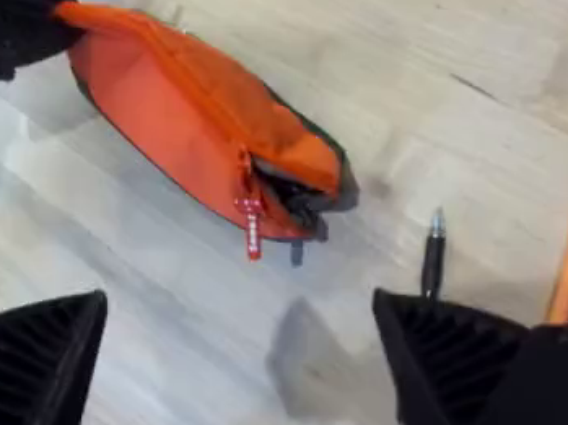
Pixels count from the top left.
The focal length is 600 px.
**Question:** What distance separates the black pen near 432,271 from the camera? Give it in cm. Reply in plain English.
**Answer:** The black pen near 432,271 sits 36.8 centimeters from the camera.

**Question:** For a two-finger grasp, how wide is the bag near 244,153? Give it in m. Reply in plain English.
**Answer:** The breadth of the bag near 244,153 is about 0.084 meters.

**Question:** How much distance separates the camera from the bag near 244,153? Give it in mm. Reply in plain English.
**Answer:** The distance from the camera to the bag near 244,153 is 326 millimeters.

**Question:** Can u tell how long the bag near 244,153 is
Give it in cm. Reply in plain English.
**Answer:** Measured end to end, the bag near 244,153 is approximately 20.6 centimeters.

